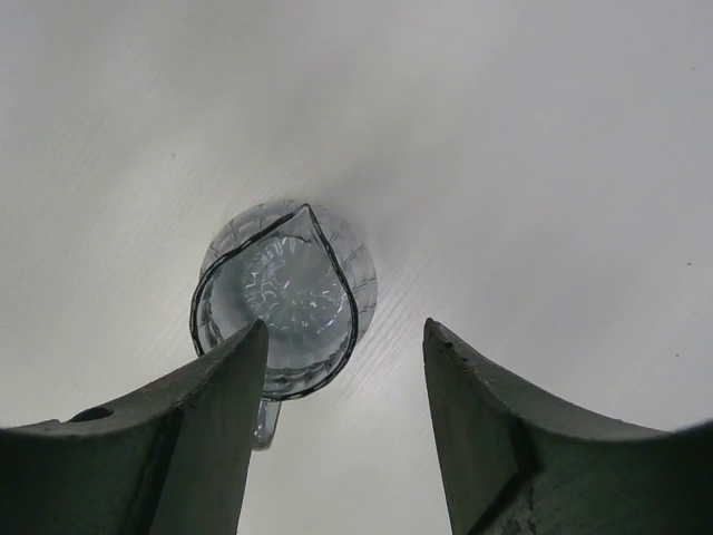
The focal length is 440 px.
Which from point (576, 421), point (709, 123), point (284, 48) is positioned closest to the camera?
point (576, 421)

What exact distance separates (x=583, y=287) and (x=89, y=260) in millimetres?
331

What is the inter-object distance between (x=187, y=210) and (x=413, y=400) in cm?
20.0

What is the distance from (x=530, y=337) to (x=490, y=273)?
0.055m

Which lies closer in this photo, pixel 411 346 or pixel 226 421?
pixel 226 421

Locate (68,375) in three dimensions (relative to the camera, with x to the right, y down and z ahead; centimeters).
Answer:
(-19.3, 6.9, 28.9)

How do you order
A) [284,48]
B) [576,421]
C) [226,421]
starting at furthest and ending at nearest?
1. [284,48]
2. [226,421]
3. [576,421]

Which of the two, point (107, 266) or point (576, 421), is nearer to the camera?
point (576, 421)

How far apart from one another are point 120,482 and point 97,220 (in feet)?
0.867

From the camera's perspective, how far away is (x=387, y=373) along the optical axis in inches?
11.95

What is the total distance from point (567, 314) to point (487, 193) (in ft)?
0.342

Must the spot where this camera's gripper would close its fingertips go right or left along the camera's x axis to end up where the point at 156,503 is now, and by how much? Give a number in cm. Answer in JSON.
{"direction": "left", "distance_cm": 2.6}

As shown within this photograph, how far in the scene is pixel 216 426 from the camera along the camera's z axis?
92 mm

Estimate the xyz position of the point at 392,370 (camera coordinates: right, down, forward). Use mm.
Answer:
(25, 69, 304)

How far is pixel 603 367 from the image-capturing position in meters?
0.313

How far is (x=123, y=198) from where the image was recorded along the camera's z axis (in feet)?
0.898

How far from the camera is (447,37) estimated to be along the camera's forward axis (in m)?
0.270

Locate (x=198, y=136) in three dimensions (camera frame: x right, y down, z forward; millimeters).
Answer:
(-98, -84, 271)

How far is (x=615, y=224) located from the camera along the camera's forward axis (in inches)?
11.67

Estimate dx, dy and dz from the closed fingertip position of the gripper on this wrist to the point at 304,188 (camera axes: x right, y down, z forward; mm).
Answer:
(-29, -73, 131)

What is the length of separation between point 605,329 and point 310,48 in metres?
0.275

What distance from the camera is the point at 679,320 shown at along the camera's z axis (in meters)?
0.311

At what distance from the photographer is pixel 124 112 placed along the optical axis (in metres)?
0.266

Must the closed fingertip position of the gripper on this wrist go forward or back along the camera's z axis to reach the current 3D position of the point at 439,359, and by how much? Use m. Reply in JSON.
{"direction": "back", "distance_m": 0.025}

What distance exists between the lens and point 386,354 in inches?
11.86

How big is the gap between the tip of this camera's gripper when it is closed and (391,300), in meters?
0.149

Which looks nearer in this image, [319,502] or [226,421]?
[226,421]
